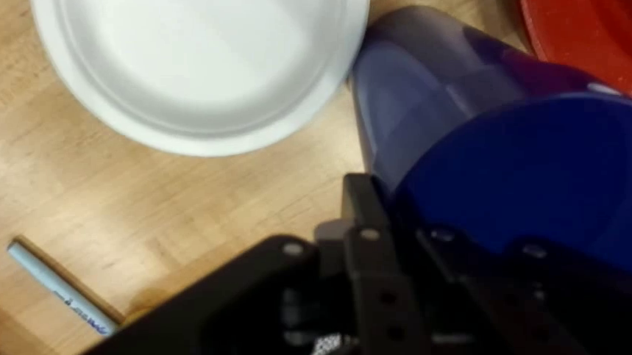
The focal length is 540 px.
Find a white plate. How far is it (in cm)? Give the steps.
Pixel: (197, 20)
Opposite edges: (34, 22), (367, 22)
Apparent size = 367 - 34 = 333 px
True size ≈ 15.4 cm
Depth = focal length × true size / apparent size = 540 × 15.4 / 333 = 25.0 cm
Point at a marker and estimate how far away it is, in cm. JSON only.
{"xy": [61, 287], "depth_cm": 33.0}
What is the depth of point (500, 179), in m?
0.200
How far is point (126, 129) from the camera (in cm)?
27.0
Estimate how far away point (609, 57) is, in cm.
26.6
